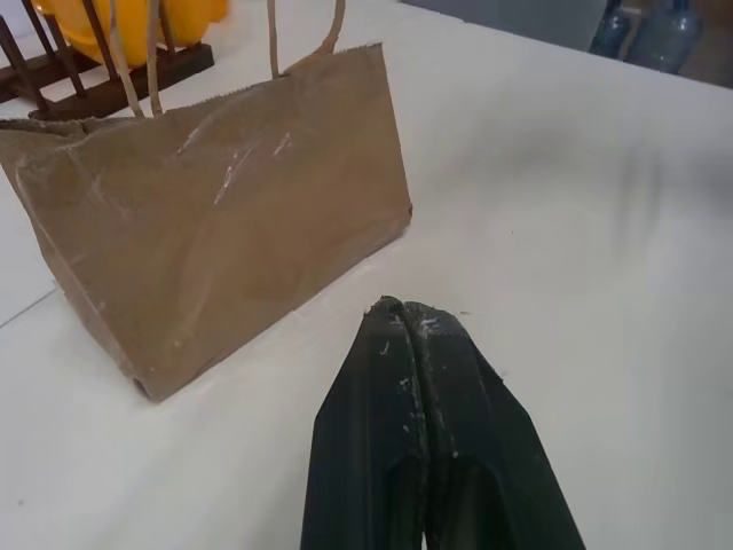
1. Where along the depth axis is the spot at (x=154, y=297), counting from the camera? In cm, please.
The camera is 21.0 centimeters from the spot at (x=154, y=297).
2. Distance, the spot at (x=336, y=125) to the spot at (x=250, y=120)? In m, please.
I'd say 0.053 meters.
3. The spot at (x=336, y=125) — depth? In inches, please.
The camera is 9.7 inches from the spot at (x=336, y=125).
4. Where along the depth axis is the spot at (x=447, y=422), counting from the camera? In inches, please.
Roughly 2.4 inches.
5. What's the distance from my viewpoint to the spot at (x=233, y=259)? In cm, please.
Around 23.2 centimeters.
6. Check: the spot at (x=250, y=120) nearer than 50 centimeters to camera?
Yes.
